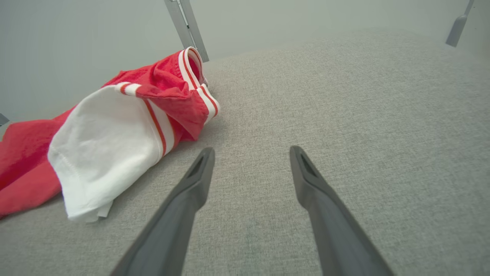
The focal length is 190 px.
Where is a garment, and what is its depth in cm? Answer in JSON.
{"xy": [148, 111], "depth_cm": 17.9}
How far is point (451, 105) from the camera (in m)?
0.184
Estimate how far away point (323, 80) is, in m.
0.253
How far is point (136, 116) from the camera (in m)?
0.178
